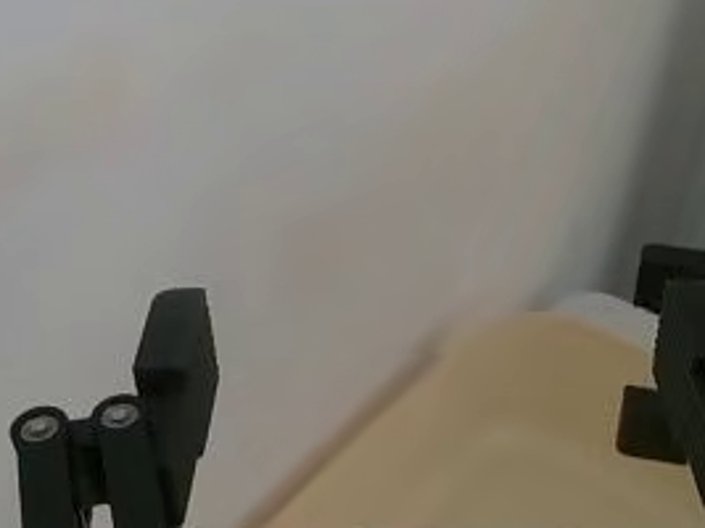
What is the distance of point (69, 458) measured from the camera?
15.5 cm

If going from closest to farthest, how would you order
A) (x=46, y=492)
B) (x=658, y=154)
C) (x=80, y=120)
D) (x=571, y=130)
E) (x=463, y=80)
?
(x=46, y=492) < (x=80, y=120) < (x=463, y=80) < (x=571, y=130) < (x=658, y=154)

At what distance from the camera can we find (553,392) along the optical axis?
55.2 cm

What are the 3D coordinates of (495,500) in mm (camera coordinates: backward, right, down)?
(-535, 74, 121)

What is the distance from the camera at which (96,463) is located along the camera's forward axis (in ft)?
0.52

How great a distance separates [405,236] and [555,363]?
0.13 metres

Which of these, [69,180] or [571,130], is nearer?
[69,180]

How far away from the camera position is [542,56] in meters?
0.53

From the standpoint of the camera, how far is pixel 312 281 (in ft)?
1.29

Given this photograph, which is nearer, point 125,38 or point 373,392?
point 125,38

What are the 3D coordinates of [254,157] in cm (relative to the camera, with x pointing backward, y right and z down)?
(-32.9, -3.0, -3.4)

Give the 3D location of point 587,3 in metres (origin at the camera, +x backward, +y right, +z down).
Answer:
(-0.568, 0.131, -0.145)

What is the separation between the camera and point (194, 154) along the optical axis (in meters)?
0.30

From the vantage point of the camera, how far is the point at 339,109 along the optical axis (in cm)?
36.6

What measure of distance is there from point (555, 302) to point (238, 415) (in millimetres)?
425

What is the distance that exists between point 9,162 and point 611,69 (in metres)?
0.50

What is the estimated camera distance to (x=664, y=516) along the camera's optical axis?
0.54 meters

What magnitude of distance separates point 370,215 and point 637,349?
0.561 feet

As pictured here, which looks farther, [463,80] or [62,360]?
[463,80]

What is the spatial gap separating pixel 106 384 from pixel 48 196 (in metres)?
0.07

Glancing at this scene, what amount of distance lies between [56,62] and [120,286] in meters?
0.08

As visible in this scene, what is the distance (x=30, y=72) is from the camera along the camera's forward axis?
23.2cm

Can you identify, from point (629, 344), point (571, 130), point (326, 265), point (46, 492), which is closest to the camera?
point (46, 492)
